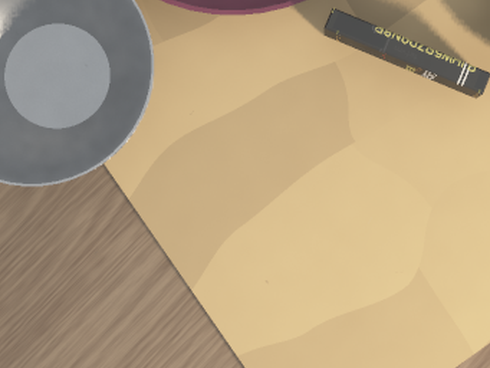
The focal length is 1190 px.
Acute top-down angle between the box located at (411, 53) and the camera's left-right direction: 23°
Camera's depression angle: 86°
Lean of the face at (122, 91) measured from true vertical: 42°
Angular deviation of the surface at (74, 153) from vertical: 37°
